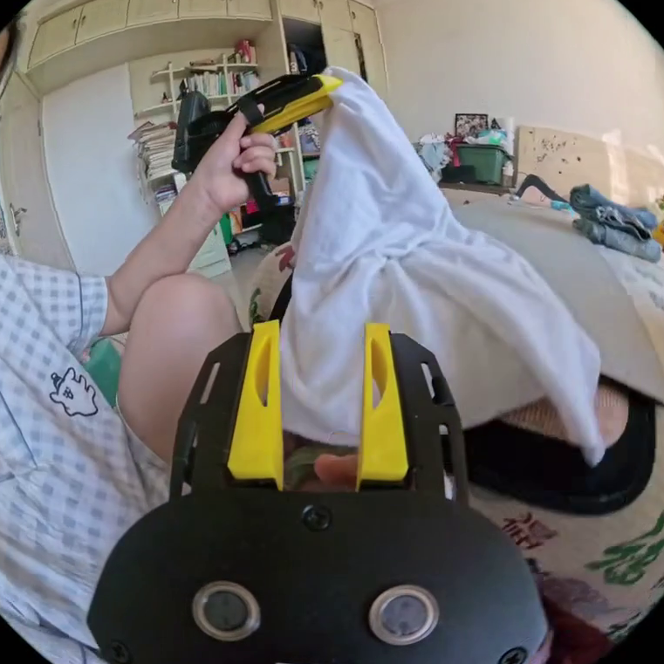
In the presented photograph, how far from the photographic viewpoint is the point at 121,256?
71.25 inches

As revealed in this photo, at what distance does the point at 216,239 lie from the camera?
198.6 centimetres

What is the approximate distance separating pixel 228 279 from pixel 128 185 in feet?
4.724

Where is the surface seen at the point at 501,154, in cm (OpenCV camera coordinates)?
(151.9, -155.7, 152.1)

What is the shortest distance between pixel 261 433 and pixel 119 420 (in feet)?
1.040

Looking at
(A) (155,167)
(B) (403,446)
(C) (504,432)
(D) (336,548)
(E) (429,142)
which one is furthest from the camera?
(E) (429,142)

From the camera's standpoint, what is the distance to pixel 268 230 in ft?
8.333

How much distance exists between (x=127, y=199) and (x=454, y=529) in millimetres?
2857

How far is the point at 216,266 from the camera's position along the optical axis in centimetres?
209.7

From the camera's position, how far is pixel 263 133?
0.734 ft

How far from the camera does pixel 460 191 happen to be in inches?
70.33

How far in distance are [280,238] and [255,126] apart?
2357 mm

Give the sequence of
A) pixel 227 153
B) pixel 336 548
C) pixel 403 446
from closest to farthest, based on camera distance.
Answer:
pixel 336 548
pixel 403 446
pixel 227 153

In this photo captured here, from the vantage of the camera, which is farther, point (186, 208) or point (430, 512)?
point (186, 208)

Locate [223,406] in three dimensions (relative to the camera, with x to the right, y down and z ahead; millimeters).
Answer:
(-36, 25, 74)

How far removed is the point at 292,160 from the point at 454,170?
1.568 metres

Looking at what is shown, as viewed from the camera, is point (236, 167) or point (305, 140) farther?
point (305, 140)

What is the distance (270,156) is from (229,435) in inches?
11.61

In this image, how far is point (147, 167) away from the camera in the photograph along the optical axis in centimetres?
139.5

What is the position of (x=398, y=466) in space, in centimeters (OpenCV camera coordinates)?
(1.8, 3.7, 6.0)

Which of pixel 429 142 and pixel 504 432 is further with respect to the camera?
pixel 429 142

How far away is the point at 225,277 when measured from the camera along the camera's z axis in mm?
2031

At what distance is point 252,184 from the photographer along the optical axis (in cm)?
25.7
